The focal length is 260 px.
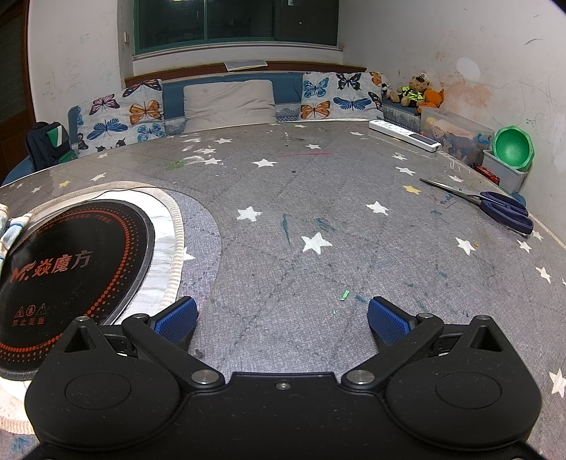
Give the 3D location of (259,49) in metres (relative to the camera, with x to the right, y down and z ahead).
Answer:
(-0.253, -1.822, 2.085)

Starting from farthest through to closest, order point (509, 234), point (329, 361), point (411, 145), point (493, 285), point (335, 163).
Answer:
point (411, 145), point (335, 163), point (509, 234), point (493, 285), point (329, 361)

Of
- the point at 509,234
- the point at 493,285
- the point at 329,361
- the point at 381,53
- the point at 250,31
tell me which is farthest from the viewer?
the point at 250,31

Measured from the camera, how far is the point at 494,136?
1055 millimetres

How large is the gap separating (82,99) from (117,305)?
2.118m

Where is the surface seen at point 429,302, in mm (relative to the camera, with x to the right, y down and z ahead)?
(102, 46, 163)

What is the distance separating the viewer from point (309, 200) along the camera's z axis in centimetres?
26.9

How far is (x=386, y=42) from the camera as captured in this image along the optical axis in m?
1.705

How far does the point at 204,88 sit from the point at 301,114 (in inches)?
27.54

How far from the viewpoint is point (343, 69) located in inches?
80.43

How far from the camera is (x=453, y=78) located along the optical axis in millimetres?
1278

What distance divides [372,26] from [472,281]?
261.4cm

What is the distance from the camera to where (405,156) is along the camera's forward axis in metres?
0.398

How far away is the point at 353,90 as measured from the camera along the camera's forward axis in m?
1.668

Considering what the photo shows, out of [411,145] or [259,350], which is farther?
[411,145]

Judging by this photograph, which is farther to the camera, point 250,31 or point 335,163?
point 250,31

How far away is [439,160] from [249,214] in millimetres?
362

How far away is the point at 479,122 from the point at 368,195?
163.3 centimetres

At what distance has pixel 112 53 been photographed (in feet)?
4.080

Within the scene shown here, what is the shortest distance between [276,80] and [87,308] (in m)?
1.928

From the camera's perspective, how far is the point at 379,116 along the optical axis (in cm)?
169.4

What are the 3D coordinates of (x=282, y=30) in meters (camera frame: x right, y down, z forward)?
(-0.025, -2.127, 2.099)

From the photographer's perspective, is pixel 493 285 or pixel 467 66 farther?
pixel 467 66
